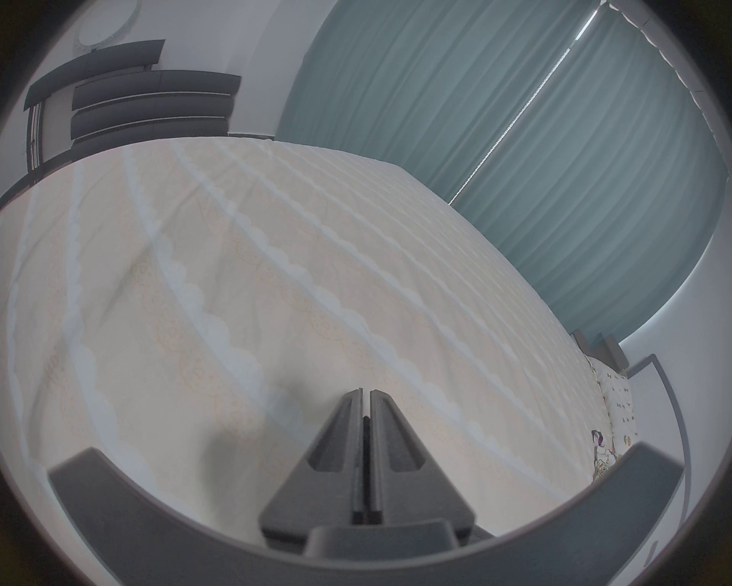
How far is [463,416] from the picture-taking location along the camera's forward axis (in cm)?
13.8

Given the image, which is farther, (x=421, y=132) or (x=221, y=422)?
(x=421, y=132)

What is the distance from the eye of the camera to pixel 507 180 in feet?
2.928

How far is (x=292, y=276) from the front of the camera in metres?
0.147

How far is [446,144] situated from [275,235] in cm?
129.5

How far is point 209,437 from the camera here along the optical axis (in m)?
0.063

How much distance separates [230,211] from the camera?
157 millimetres

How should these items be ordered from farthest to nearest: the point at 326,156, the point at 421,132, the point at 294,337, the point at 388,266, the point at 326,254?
the point at 421,132 > the point at 326,156 > the point at 388,266 > the point at 326,254 > the point at 294,337

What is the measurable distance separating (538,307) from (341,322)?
81.2 centimetres

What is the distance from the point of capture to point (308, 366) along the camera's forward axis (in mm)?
111

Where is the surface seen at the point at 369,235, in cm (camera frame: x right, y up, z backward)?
(0.5, 7.3, -24.9)

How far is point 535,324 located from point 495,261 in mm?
248

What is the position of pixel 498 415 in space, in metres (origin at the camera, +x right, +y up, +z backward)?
(0.135, -0.124, -0.157)

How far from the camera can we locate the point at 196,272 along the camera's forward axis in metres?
0.108

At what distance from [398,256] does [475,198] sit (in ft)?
3.728

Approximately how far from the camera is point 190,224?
0.410 feet

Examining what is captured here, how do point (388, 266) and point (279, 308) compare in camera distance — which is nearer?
point (279, 308)

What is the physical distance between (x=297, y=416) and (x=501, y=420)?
0.197 m

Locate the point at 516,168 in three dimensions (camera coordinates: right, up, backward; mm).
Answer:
(858, 706, -831)

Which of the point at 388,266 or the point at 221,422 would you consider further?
the point at 388,266

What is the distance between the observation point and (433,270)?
27.5 centimetres

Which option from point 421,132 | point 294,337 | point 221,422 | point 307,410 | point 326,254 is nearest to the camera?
point 221,422

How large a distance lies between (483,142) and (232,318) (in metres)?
1.375
